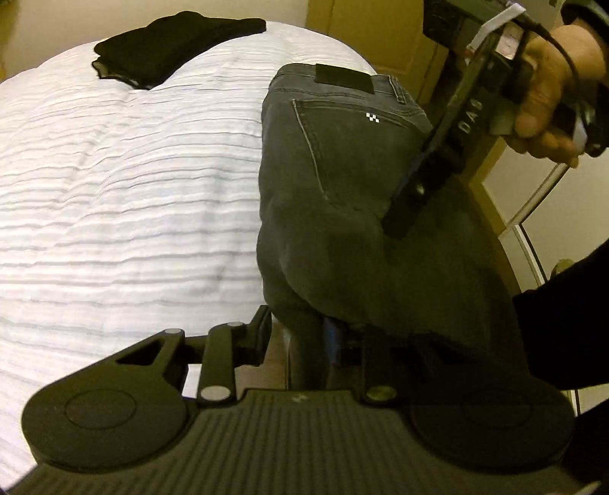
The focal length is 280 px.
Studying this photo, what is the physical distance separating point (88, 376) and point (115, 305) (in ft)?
0.471

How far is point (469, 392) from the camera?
0.179 feet

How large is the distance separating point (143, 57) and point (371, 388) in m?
0.493

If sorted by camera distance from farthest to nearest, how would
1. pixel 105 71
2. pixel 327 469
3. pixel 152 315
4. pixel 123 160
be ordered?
pixel 105 71, pixel 123 160, pixel 152 315, pixel 327 469

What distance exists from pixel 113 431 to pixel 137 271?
0.172 metres

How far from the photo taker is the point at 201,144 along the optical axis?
26.1cm

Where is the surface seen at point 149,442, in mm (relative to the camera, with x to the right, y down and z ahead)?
(-31, 39, 41)

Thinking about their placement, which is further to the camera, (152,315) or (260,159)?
(260,159)

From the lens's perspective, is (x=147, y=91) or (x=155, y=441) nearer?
(x=155, y=441)

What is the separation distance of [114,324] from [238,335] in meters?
0.133

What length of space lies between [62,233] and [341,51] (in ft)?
1.519

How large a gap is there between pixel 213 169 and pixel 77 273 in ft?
0.507

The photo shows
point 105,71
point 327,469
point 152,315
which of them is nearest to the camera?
point 327,469

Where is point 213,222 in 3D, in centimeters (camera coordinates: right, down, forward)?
(-7.2, -2.2, 21.5)

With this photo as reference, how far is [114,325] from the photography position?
16.6cm

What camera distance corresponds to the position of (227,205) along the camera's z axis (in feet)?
0.733

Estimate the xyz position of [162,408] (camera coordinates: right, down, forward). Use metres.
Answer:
(-0.032, 0.036, 0.051)

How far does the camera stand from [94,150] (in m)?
0.250

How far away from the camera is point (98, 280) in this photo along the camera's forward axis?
0.180 m

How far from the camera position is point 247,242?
0.208 m

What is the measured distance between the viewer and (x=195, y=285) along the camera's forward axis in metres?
0.189

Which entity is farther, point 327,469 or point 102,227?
point 102,227

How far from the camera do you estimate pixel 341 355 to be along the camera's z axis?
99 millimetres
